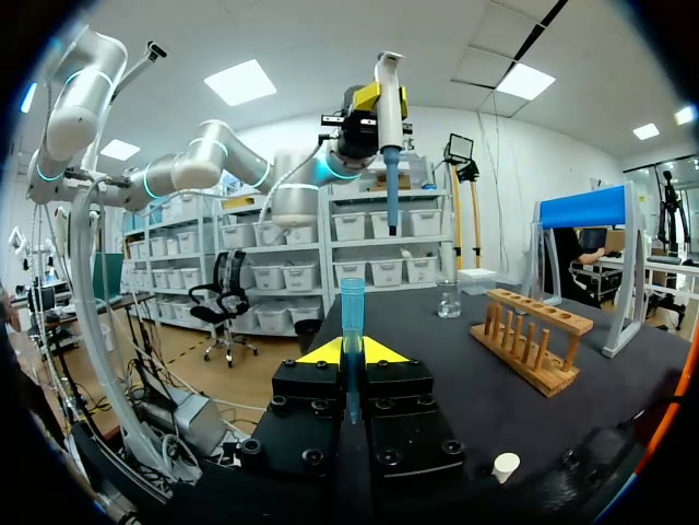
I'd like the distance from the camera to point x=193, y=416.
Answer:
about 0.57m
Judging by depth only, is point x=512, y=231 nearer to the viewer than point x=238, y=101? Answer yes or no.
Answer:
no
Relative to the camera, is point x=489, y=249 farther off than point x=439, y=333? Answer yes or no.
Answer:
yes
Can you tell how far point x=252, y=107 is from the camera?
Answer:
about 2.15m
